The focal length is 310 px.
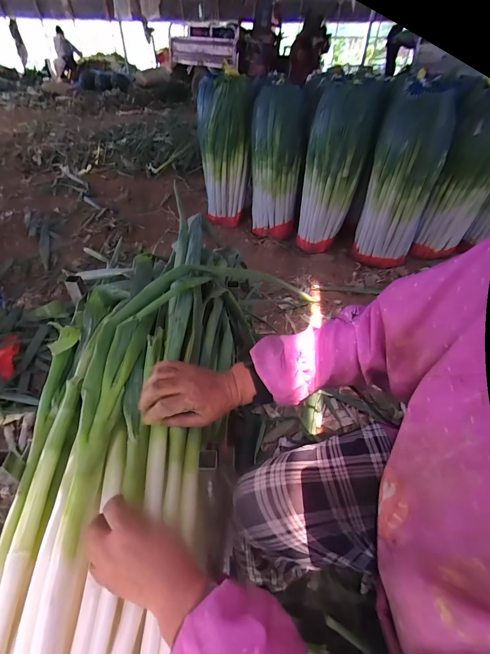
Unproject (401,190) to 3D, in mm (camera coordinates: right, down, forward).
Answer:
(675, -590, 1354)

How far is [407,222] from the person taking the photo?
1456 millimetres

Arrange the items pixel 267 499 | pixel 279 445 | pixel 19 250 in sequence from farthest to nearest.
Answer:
pixel 19 250 > pixel 279 445 > pixel 267 499

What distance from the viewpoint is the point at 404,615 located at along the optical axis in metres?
0.26

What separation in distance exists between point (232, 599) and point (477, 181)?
1.70 m

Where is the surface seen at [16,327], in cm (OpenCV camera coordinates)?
(-83.5, 0.1, 114.6)

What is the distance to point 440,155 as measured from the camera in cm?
128.1

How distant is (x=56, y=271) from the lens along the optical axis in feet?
4.76

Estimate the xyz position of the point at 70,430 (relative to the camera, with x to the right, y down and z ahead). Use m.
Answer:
(-0.266, 0.158, 0.477)

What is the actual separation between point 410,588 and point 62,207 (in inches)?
94.76

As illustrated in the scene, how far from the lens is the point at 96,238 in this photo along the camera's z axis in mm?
1615

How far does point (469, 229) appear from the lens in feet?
4.98

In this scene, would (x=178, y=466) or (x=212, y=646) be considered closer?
(x=212, y=646)

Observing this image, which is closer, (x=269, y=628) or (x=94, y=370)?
(x=269, y=628)

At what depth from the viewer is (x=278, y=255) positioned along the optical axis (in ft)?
5.22

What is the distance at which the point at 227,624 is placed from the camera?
25.9 cm

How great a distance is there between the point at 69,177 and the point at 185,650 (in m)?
2.86

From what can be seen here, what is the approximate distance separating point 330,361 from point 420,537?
0.20 meters

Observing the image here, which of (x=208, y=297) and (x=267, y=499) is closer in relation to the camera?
(x=267, y=499)

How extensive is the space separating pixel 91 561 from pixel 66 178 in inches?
107.37

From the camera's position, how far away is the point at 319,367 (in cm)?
42.1

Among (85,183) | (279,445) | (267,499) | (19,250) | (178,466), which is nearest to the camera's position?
(267,499)

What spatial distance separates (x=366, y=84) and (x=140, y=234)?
4.169ft
